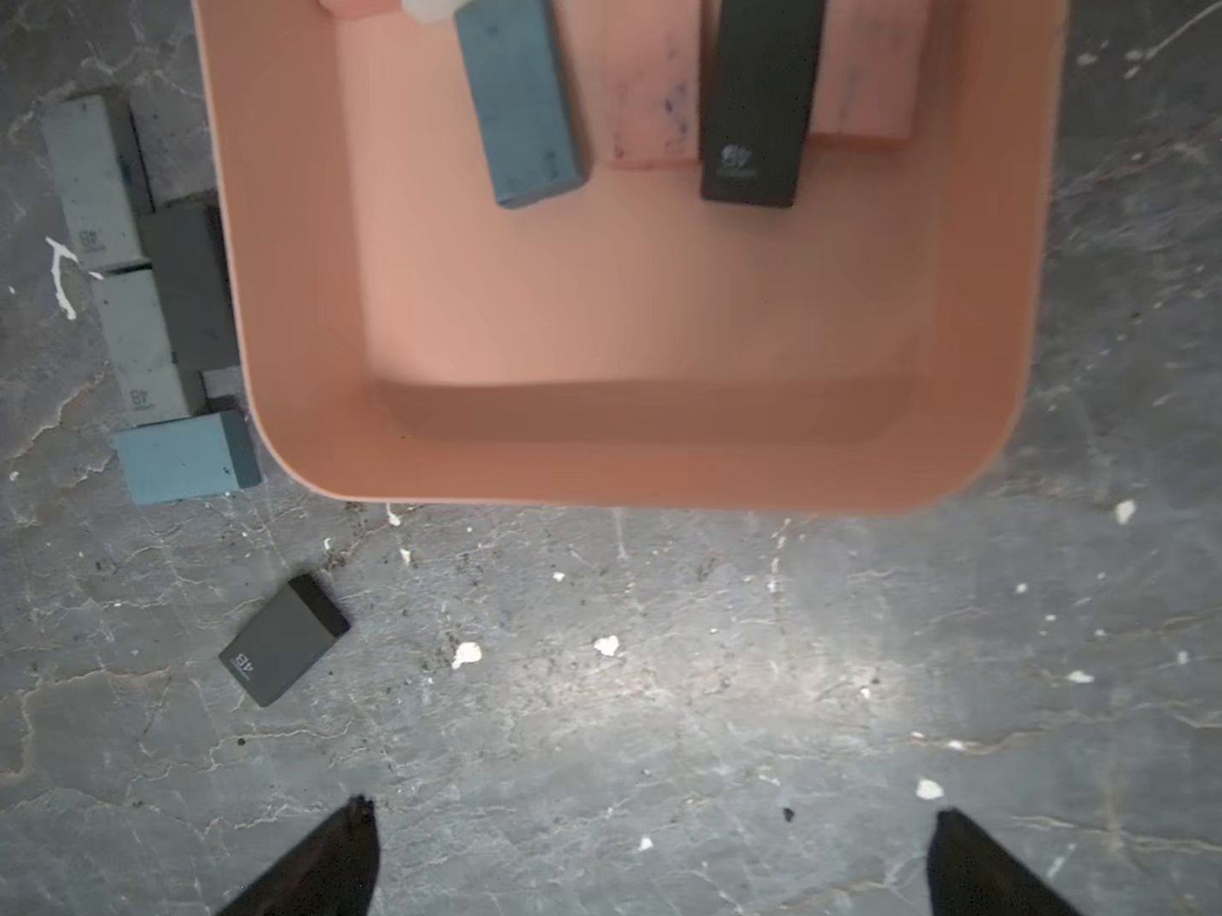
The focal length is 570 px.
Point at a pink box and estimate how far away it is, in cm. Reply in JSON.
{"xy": [648, 291], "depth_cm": 16.9}
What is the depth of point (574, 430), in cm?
18.1
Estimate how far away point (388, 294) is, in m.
0.18
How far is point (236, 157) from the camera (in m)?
0.14
